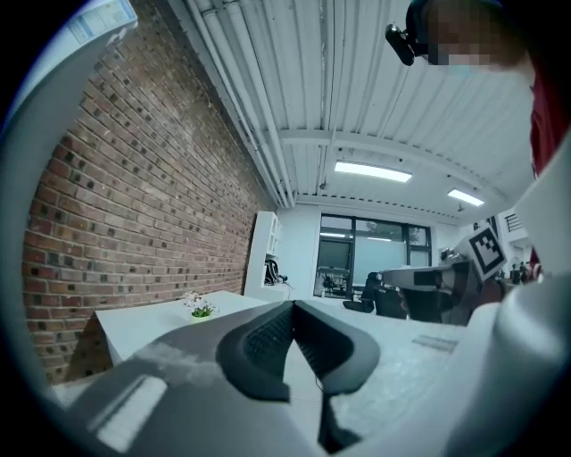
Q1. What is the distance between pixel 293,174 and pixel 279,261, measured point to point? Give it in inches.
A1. 74.2 in.

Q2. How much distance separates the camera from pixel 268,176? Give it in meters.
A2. 2.108 m.

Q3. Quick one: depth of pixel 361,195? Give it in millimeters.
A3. 2794 mm.

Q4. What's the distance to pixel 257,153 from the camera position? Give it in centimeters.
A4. 159.4 cm.

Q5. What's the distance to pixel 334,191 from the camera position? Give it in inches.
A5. 113.8 in.

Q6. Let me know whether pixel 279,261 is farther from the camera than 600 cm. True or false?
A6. False.

